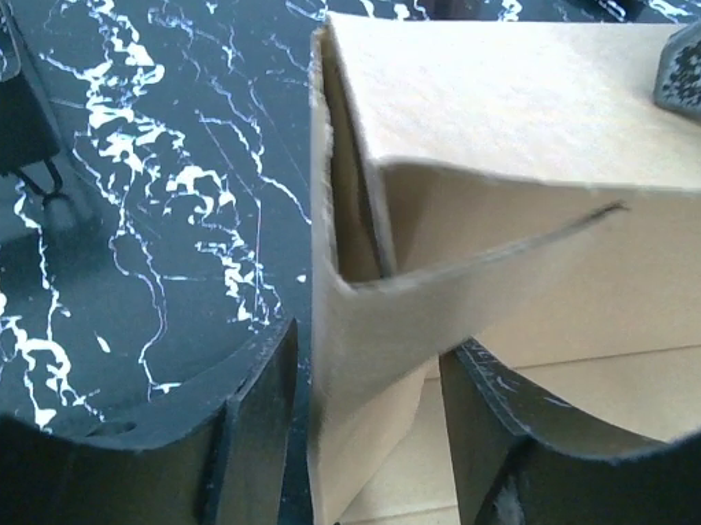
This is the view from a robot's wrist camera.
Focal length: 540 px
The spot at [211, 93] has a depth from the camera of 37.8 cm.
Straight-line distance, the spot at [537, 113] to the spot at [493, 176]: 2.2 cm.
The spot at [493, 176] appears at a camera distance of 7.6 cm.
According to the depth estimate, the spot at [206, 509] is 7.4 cm from the camera.
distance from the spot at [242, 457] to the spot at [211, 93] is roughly 33.7 cm
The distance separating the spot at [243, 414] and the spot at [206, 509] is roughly 1.6 cm.
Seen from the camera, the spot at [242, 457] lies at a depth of 8.6 cm.
